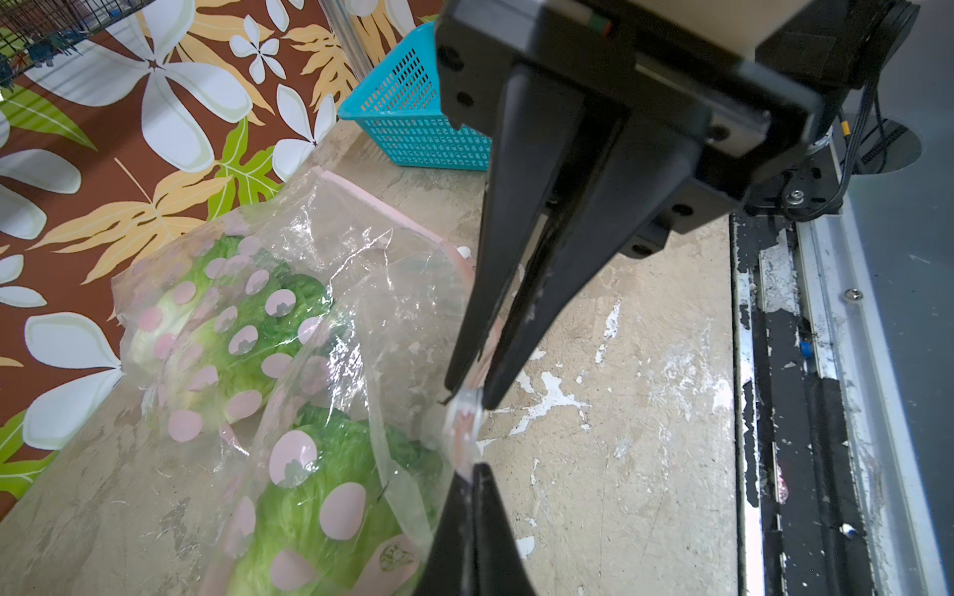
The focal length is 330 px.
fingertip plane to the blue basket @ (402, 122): 43.2 centimetres
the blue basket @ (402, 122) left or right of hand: Left
